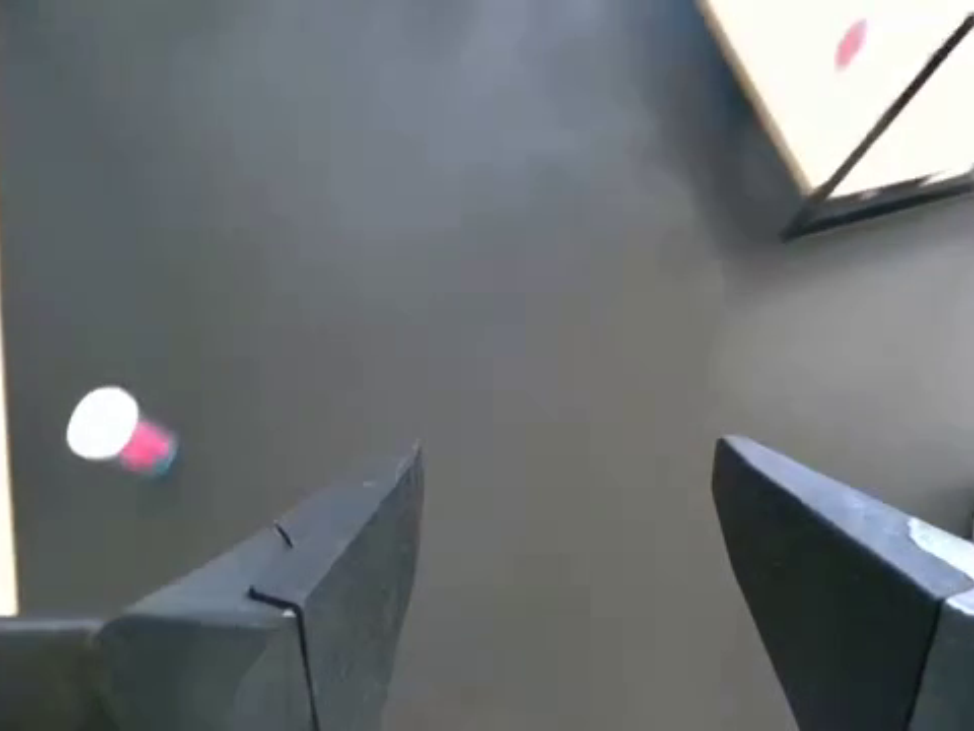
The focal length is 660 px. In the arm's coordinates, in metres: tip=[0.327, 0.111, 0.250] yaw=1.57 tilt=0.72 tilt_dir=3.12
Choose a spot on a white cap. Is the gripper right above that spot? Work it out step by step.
White cap: pixel (104, 419)
Going straight down, the gripper lands at: (536, 575)
Gap right in the image ≈ -0.204 m
Gap up in the image ≈ 0.065 m
Image right, in the arm's axes = (cos(yaw), sin(yaw)) = (cos(1.57), sin(1.57)) = (0.001, 1.000)
Image up, in the arm's axes = (-sin(yaw), cos(yaw)) = (-1.000, 0.001)
Move = gap right * image right + gap up * image up = -0.204 * (0.001, 1.000) + 0.065 * (-1.000, 0.001) = (-0.065, -0.204) m
Goal = tip + move = (0.327, 0.111) + (-0.065, -0.204) = (0.262, -0.093) m
Length of the move = sqrt((-0.065)^2 + (-0.204)^2) = 0.214 m
Lined up (within 0.02 m)? 0.214 >= 0.02, so no
